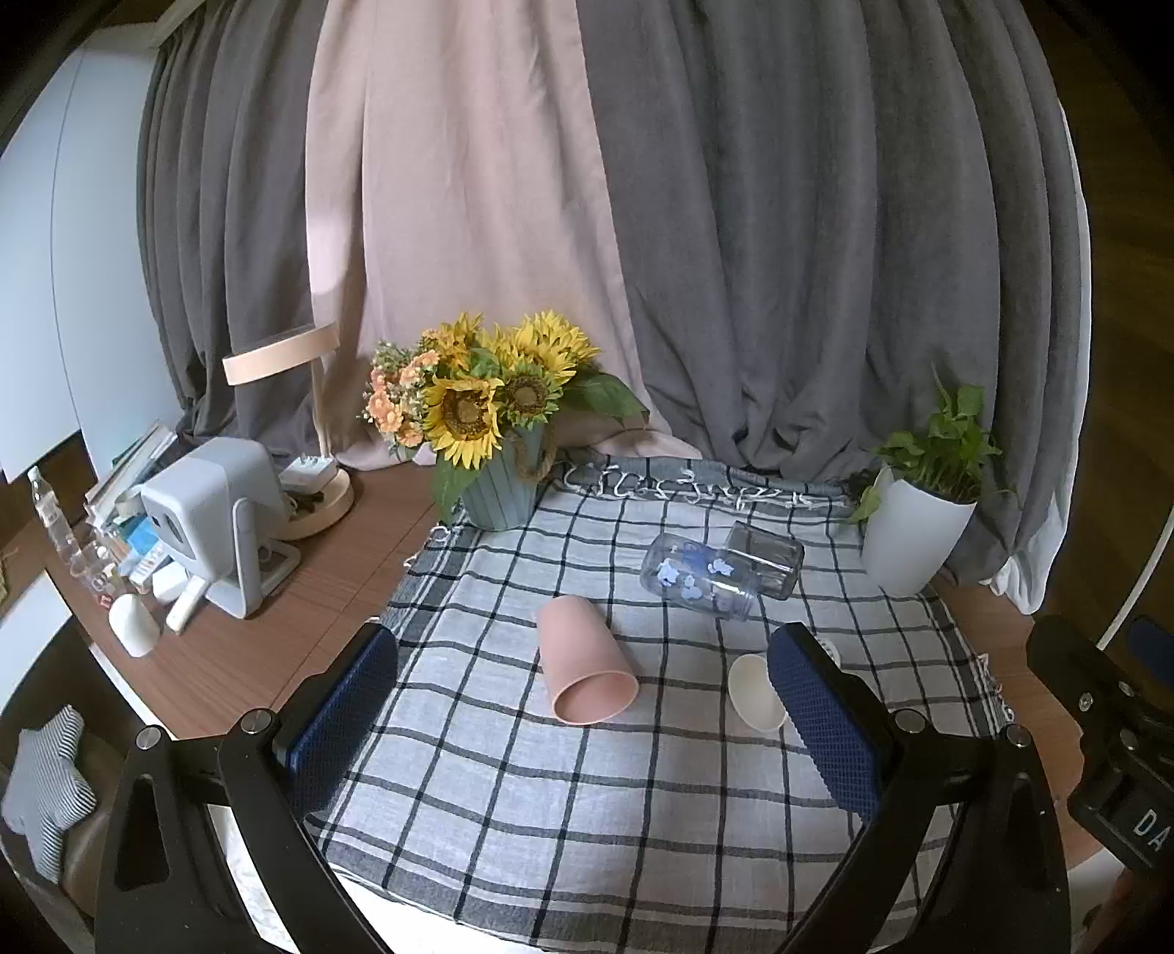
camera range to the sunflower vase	55.0 centimetres
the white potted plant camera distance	41.7 centimetres
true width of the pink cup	6.9 centimetres
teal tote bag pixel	teal tote bag not visible
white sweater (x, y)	not in the image
